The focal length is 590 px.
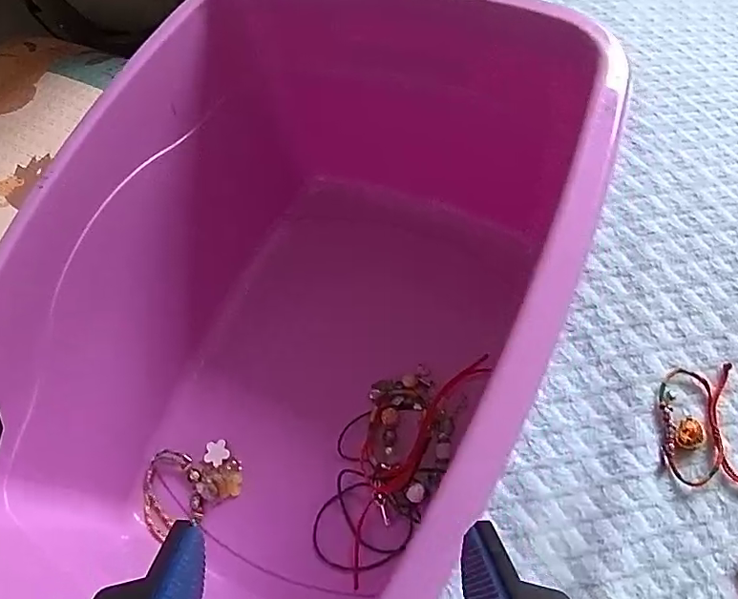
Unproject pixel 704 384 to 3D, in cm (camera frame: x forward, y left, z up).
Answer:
(33.4, -21.8, -4.6)

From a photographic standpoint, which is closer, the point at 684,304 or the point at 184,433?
the point at 684,304

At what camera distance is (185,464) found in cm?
38.1

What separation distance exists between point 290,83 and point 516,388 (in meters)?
0.275

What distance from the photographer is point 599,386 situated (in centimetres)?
35.4

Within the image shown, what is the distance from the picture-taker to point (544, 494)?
331 millimetres

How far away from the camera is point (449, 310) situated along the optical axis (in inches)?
15.53

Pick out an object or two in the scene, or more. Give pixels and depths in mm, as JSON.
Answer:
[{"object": "tub", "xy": [607, 68], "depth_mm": 229}]

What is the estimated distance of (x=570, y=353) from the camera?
14.45 inches

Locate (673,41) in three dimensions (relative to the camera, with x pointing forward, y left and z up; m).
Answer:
(0.464, -0.285, 0.255)

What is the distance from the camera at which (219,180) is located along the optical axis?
1.256 ft

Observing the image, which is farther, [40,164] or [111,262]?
[40,164]

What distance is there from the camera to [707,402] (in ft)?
1.090

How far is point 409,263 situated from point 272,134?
0.443 feet

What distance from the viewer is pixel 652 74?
0.449 m

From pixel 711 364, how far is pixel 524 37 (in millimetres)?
236

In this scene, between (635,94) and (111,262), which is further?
(635,94)

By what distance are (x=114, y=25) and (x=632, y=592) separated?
100.5cm
